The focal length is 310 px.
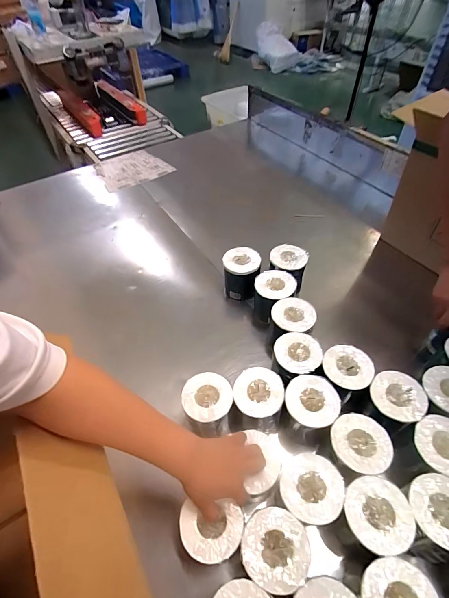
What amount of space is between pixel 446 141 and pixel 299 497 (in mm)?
736

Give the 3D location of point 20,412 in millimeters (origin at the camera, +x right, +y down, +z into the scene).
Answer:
(-207, 115, 319)

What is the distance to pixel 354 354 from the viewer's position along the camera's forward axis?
60.4 centimetres

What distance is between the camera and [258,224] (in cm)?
147.2

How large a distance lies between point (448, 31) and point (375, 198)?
4.660ft

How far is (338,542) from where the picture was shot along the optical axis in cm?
56.8

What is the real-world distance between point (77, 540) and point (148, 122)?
2288mm

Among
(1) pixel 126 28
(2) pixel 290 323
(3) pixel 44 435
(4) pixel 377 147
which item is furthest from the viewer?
(1) pixel 126 28

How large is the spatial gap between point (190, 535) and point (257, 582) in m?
0.103

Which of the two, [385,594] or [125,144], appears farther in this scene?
[125,144]

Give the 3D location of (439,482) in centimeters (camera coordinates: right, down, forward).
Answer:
(31.6, 27.1, 46.2)

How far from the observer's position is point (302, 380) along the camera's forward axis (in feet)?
1.893

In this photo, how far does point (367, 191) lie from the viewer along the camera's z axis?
1.212m

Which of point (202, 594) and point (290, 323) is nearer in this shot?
point (202, 594)

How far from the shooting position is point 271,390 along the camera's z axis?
0.571 metres

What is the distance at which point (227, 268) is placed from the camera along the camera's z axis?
783 millimetres

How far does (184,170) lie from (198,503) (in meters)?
1.331

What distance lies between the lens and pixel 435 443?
50.2cm

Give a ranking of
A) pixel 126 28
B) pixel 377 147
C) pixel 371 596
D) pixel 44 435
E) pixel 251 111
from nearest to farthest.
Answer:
pixel 44 435 < pixel 371 596 < pixel 377 147 < pixel 251 111 < pixel 126 28

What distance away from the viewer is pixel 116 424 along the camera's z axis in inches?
13.70

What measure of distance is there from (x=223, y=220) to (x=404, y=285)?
87.6 centimetres

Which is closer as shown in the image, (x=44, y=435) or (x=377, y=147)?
(x=44, y=435)

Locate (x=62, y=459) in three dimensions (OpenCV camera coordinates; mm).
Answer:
(-173, 171, 334)
